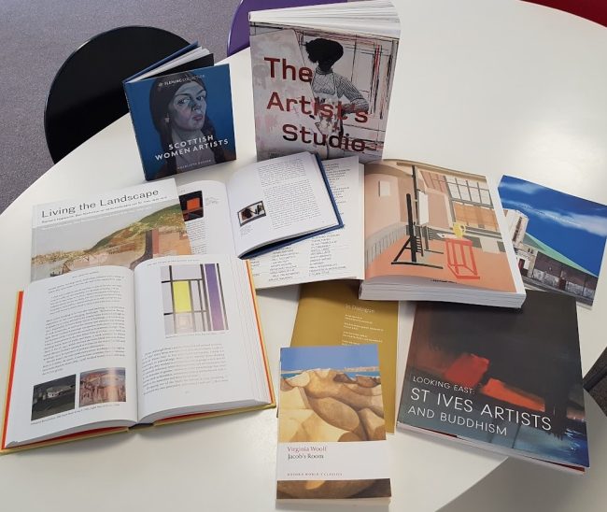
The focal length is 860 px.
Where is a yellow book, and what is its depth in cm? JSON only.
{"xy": [350, 328], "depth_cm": 115.4}
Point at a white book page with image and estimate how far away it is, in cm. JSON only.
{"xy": [193, 336], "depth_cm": 109.5}
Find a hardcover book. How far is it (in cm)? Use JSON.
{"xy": [500, 378], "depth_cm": 110.0}
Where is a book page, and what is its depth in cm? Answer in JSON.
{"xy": [74, 356], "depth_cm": 107.3}
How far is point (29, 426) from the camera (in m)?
1.04
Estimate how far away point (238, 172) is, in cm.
133.9
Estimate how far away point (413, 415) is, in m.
1.07
